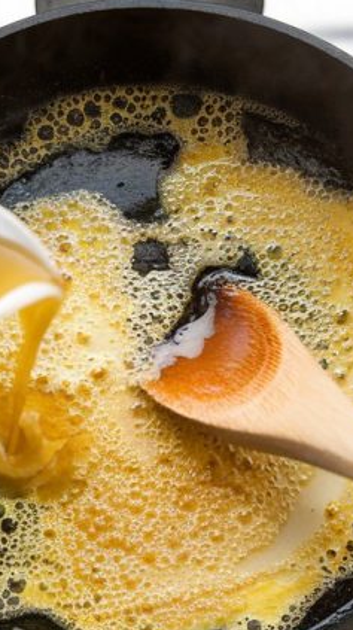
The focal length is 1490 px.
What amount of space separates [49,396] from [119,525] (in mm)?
72

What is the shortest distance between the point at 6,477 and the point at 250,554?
0.12 meters

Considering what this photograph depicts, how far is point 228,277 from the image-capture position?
75 centimetres

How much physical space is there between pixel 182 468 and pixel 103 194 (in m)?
0.15

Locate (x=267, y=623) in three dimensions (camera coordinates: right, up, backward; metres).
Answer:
(0.04, -0.15, -0.72)

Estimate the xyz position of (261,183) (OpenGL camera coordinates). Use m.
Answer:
(0.04, 0.07, -0.77)

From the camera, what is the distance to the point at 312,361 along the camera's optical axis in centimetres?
68

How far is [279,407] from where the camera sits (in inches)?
26.0

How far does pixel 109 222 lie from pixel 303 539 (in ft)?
0.61

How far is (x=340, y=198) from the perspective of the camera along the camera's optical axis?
30.0 inches

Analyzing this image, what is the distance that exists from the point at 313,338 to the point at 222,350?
56 millimetres

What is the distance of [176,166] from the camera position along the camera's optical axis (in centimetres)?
77

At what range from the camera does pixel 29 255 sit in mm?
591

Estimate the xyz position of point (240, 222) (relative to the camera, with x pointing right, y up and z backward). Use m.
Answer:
(0.03, 0.05, -0.76)

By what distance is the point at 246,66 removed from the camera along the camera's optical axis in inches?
29.1

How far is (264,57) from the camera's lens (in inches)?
28.6

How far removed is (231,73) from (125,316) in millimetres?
132

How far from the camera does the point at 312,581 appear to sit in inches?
28.4
